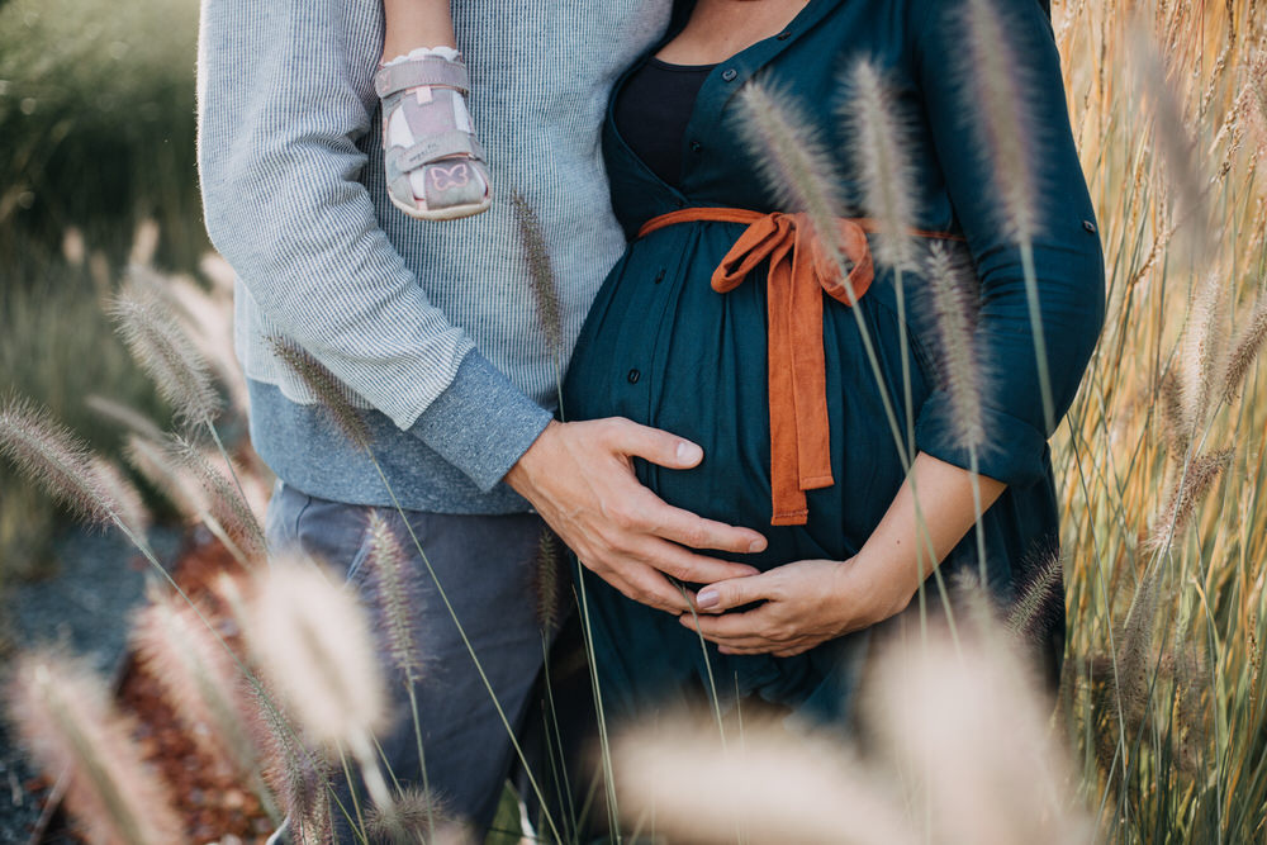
Q: Give the depth of the pink sandal relative to the camera. [cm] Roughly is fine. Leave out the unit.
A: 88
Q: At what distance from the camera does the spot at x=601, y=252 appear in cm? Roughly is fine. Leave out the unit.
A: 106
Q: Say the depth of the tied bow. [cm] Roughly is fine. Leave out the unit.
A: 95
Q: Estimate depth: the spot at x=764, y=399. [cm] Roughly is fine. Leave out the unit.
A: 96
Q: Distance, the spot at x=601, y=252 to the spot at x=477, y=238 in cm? Roughly is fine. Leave out the unit.
A: 11
